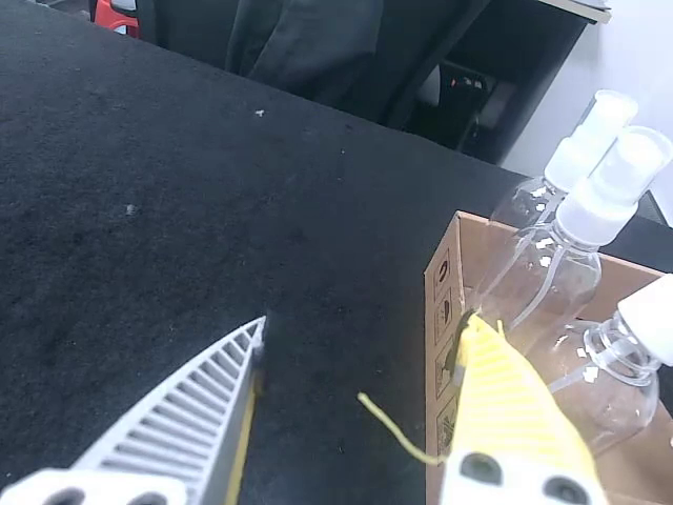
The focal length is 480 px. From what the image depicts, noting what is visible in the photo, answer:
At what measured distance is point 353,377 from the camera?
246 millimetres

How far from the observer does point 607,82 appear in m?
1.56

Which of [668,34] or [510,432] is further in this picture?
[668,34]

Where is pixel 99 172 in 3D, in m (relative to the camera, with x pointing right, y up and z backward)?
(-0.148, 0.049, -0.314)

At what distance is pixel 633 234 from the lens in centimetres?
40.7

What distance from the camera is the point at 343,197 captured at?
1.162ft

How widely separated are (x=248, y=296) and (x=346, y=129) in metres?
0.21

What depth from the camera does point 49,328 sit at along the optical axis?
0.23m

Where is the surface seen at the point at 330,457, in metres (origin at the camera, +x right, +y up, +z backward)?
(0.002, -0.093, -0.214)

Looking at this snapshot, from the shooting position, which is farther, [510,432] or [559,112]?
[559,112]

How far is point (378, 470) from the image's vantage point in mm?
214

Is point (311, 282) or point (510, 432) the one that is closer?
point (510, 432)

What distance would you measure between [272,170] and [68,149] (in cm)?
13.8

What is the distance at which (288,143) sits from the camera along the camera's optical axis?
15.32 inches

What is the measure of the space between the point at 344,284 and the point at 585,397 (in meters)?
0.15

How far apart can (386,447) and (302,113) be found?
301 mm

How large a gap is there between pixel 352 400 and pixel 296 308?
0.06 m

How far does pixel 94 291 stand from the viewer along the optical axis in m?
0.25

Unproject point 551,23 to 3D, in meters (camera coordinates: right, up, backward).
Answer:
(0.695, 0.686, -1.475)

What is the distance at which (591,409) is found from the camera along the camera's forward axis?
0.524 feet

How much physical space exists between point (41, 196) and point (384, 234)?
0.22m

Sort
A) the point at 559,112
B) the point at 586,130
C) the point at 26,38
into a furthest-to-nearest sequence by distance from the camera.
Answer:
the point at 559,112 > the point at 26,38 > the point at 586,130

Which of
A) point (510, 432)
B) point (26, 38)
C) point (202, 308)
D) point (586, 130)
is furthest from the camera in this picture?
point (26, 38)
